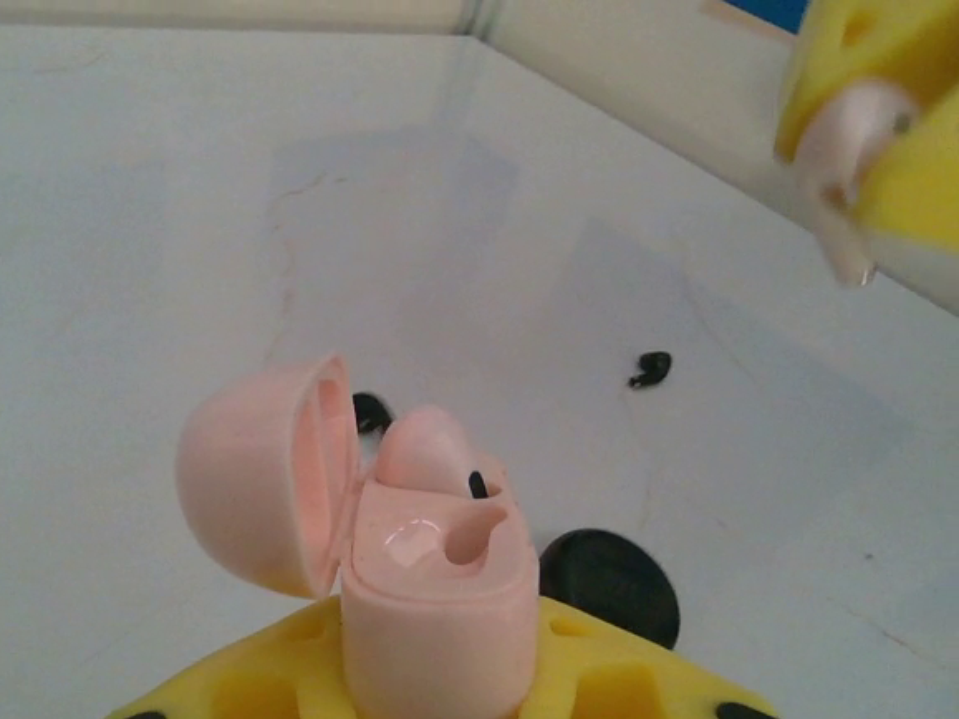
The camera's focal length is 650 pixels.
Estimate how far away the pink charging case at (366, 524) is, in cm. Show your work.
Real span ≈ 4.5 cm
Opposite edges: (250, 377), (516, 713)
Span in pixels = √((516 - 250)² + (713 - 377)²) = 429 px
Distance from the camera = focal length · real span / span in pixels = 650 · 4.5 / 429 = 6.8 cm
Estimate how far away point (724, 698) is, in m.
0.063
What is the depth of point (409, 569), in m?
0.065
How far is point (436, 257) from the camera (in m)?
0.360
